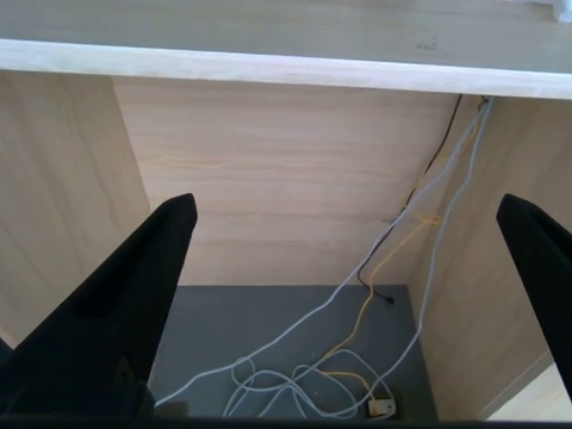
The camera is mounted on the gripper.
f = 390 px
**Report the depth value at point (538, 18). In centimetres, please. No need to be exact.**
34 centimetres

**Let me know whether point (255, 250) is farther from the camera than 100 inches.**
no

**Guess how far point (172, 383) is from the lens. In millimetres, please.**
1085 millimetres

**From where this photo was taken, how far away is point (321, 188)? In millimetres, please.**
987 millimetres

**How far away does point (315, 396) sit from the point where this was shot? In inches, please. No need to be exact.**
42 inches

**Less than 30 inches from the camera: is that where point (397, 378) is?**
no

